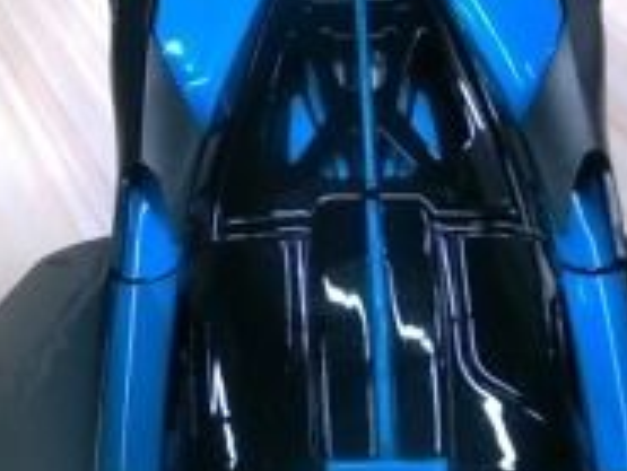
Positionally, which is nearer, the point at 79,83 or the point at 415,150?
the point at 415,150

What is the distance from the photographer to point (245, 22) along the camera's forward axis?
8.8cm

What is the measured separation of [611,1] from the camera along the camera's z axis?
174 mm

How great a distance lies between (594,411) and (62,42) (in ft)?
0.468

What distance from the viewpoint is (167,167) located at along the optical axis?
8.4cm

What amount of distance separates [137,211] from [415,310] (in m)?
0.033

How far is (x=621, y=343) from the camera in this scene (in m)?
0.078

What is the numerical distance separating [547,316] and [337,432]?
0.085 ft

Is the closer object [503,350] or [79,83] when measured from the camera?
[503,350]

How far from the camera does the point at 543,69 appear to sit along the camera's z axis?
8.6 centimetres

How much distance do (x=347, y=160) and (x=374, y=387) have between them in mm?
26

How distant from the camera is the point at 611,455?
0.074 meters

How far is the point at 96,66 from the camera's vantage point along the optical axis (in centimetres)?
16.7

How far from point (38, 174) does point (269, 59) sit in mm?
87

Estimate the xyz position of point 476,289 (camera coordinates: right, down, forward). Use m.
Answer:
(0.017, 0.006, 0.079)

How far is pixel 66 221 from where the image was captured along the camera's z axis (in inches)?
5.95

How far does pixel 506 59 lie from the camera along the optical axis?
3.40 inches

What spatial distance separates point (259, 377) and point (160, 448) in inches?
0.48

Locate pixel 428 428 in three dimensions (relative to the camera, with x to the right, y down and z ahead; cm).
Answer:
(1.2, 1.9, 7.4)

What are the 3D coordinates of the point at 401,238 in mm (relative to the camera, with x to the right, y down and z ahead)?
(9, 0, 80)
